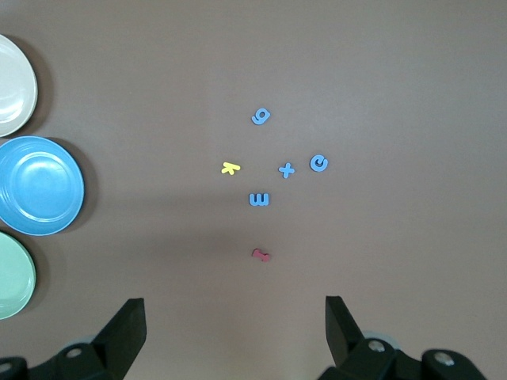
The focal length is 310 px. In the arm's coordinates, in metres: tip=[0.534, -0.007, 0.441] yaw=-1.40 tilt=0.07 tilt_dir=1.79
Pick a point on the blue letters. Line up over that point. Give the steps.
Blue letters: at (260, 199)
Going straight down, the gripper lands at: (263, 194)
Error right in the picture ≈ -0.007 m
Error up in the picture ≈ -0.009 m
Picture right, in the arm's axes = (cos(yaw), sin(yaw)) = (cos(-1.40), sin(-1.40)) = (0.170, -0.985)
Picture up, in the arm's axes = (-sin(yaw), cos(yaw)) = (0.985, 0.170)
Move = error right × picture right + error up × picture up = -0.007 × (0.170, -0.985) + (-0.009) × (0.985, 0.170) = (-0.010, 0.005) m
Target = tip + move = (0.534, -0.007) + (-0.010, 0.005) = (0.524, -0.002) m
Distance to move = √((-0.010)² + 0.005²) = 0.011 m
Lined up to begin with (within 0.02 m)? 0.011 < 0.02, so yes
